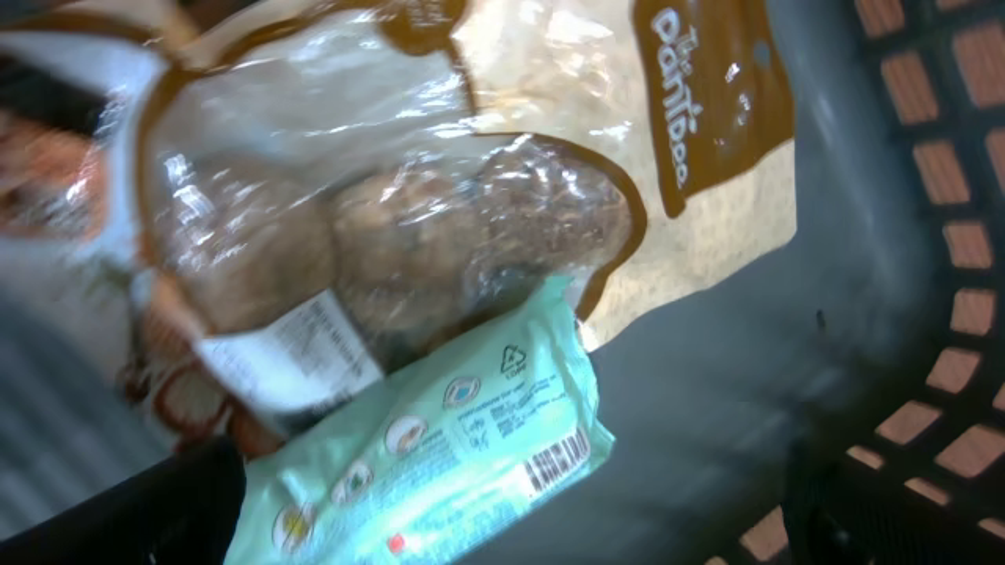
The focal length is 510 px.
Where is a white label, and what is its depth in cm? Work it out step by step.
Position in the image: (294, 366)
Edges: (230, 387), (358, 336)
Size in pixels = √((358 − 230)² + (387 − 336)²) = 138 px
Physical size ≈ 3.7 cm
Depth = focal length × physical size / size in pixels = 510 × 3.7 / 138 = 13.7 cm
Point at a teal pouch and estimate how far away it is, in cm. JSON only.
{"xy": [402, 485], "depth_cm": 13.6}
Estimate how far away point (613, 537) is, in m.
0.203
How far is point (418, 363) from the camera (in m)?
0.154
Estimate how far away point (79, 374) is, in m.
0.158
